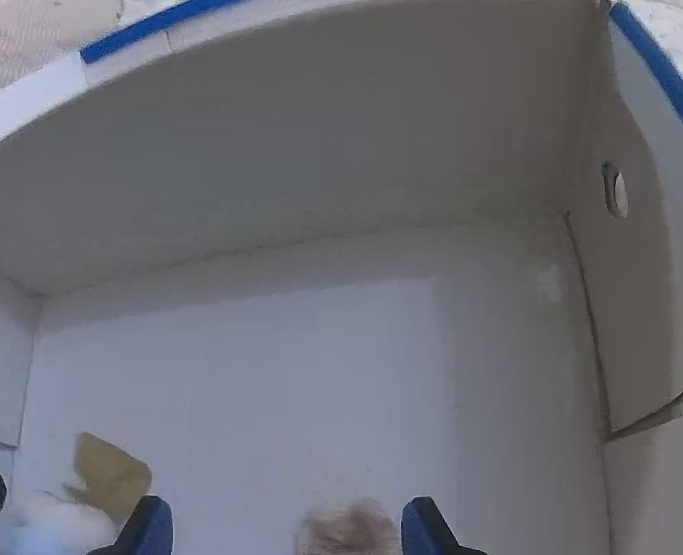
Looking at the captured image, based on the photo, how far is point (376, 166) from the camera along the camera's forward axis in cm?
19.2

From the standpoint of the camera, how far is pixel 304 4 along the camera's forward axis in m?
0.324

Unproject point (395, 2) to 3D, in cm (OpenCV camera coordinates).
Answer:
(1.8, -8.7, 12.7)

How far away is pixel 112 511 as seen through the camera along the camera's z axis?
181 millimetres

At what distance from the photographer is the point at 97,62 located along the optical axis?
14.01 inches

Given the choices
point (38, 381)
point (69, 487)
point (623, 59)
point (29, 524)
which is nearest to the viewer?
point (623, 59)

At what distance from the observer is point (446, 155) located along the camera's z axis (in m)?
0.185

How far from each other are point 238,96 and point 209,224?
0.081 m

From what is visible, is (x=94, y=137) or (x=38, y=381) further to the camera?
(x=38, y=381)

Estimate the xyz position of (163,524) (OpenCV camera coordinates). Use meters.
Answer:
(-0.043, 0.058, 0.096)

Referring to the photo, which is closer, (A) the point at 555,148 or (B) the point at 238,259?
(A) the point at 555,148

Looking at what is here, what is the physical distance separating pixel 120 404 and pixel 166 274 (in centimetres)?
7.7

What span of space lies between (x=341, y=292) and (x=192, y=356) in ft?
0.263

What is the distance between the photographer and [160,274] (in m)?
0.253

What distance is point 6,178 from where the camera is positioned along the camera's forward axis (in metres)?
0.174

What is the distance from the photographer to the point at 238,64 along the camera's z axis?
0.480 ft

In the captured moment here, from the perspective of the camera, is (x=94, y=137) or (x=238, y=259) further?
(x=238, y=259)

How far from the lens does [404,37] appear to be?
139 mm

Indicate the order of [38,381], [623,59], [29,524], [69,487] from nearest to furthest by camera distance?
[623,59]
[29,524]
[69,487]
[38,381]

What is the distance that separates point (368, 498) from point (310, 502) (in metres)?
0.024

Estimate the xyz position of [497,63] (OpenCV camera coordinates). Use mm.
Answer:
(54, -76, 144)

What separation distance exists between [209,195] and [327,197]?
53 mm
